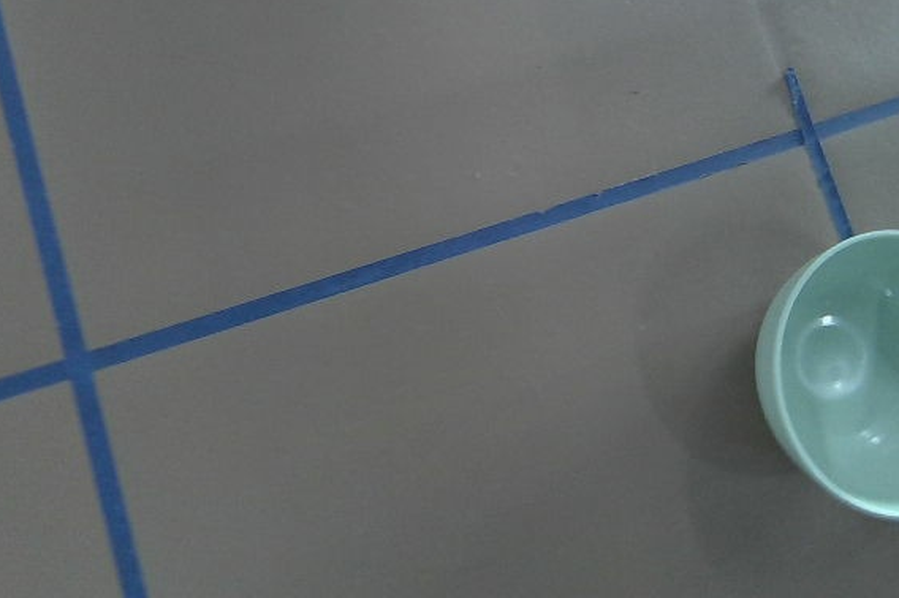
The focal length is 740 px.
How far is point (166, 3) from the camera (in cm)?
37.6
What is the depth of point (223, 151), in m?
0.370
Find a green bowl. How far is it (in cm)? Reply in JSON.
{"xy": [882, 337], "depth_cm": 40.4}
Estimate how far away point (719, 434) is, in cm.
39.4
